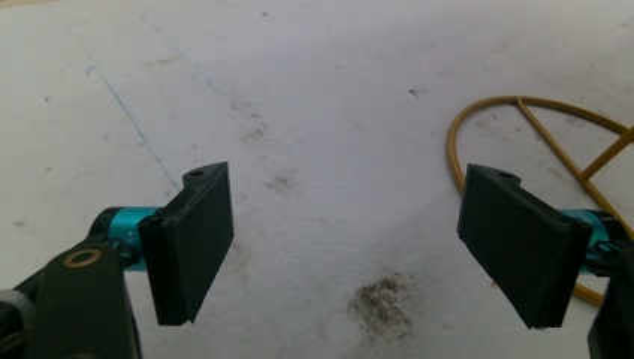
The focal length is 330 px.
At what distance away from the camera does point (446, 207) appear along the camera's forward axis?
0.563 ft

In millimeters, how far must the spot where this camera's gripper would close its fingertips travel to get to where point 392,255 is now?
51

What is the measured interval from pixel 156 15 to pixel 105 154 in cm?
18.1

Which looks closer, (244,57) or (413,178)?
(413,178)

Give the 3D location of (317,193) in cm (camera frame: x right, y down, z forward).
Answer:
(0.0, 0.7, 16.9)

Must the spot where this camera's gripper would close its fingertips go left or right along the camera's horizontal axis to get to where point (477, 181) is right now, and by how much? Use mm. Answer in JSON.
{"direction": "right", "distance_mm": 39}

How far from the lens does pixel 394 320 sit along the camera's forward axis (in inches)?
5.09

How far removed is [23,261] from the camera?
13.0 cm

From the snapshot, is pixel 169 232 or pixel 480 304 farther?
pixel 480 304

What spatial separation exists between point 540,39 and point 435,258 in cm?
32.8

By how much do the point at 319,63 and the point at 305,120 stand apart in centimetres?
7.6

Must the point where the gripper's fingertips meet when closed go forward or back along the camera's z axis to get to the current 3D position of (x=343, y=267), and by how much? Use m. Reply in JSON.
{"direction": "forward", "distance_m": 0.029}

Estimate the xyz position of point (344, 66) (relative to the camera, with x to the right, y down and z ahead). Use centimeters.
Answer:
(2.2, -9.1, 26.0)

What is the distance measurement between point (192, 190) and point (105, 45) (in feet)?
0.767

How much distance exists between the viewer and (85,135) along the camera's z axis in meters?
0.180

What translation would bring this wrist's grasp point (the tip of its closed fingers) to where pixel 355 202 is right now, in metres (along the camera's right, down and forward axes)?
(0.010, 0.004, 0.054)

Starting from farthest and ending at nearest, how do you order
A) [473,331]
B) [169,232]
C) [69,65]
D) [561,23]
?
[561,23]
[69,65]
[473,331]
[169,232]

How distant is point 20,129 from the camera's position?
17.8 centimetres

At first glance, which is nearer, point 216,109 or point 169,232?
point 169,232

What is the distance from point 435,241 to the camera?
0.157 m

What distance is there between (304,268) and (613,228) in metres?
0.103

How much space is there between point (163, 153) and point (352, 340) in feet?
0.441

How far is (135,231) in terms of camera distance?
0.077m

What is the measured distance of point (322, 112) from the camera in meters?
0.216

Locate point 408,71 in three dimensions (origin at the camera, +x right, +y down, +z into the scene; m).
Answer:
(0.075, -0.089, 0.266)

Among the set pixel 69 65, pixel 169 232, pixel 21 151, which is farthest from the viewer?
pixel 69 65

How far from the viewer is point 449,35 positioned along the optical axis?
32.6cm
